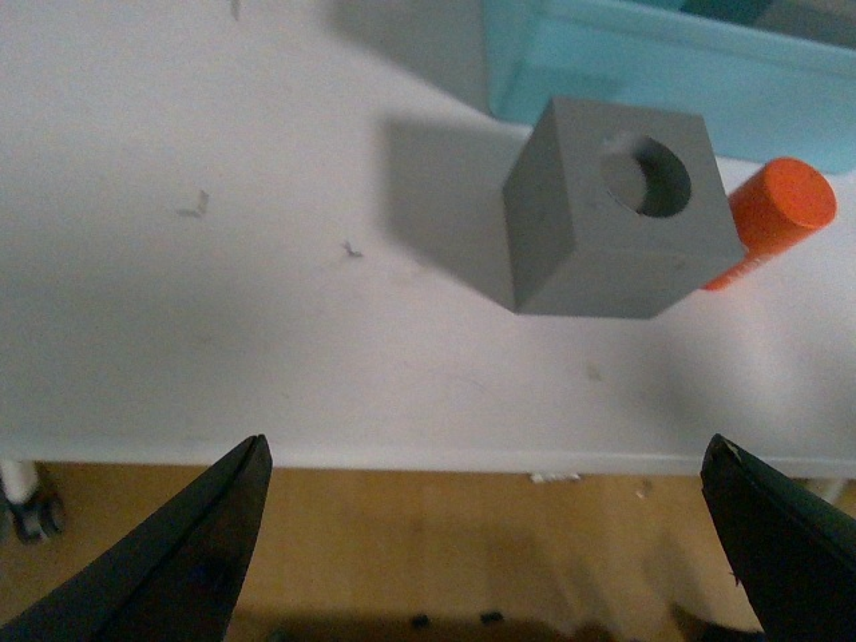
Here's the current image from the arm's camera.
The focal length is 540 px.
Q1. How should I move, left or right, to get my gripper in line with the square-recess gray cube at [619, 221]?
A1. Right

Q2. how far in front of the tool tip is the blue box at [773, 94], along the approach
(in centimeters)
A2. 27.7 cm

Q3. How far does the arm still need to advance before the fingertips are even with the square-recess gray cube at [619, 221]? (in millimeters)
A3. 161 mm

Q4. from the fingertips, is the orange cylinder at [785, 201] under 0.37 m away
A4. Yes

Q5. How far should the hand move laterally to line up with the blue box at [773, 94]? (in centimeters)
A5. Right by 20.5 cm

